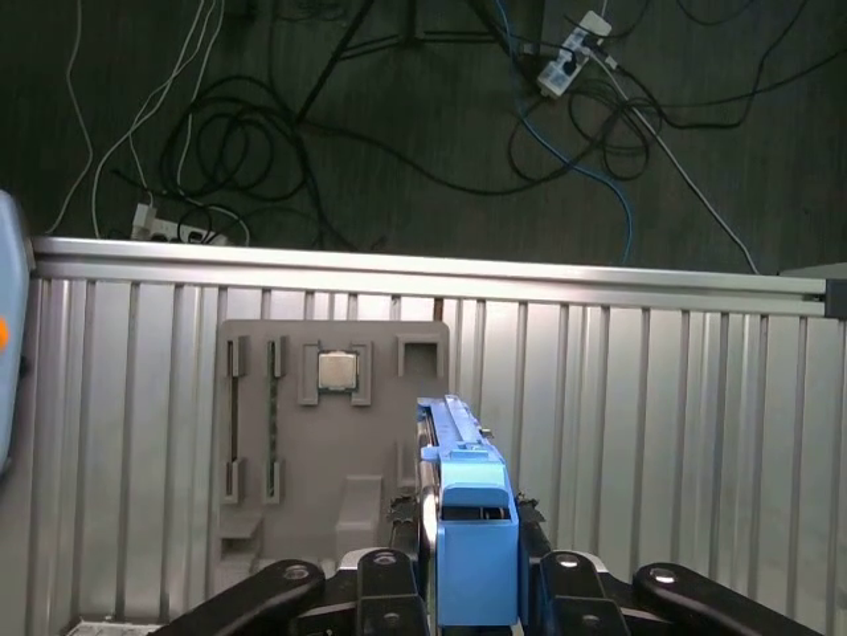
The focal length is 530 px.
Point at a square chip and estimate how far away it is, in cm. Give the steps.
Pixel: (338, 372)
Edges: (338, 351), (338, 391)
Size in the image = 391 - 351 = 40 px
Real size ≈ 3.5 cm
Distance = focal length * real size / size in the image = 530 * 3.5 / 40 = 46.4 cm
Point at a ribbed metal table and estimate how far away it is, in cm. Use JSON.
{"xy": [662, 424], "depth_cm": 49.6}
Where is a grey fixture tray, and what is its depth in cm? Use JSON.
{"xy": [332, 457], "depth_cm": 47.3}
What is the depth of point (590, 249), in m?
1.320
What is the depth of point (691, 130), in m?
1.327
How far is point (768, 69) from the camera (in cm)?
133.4
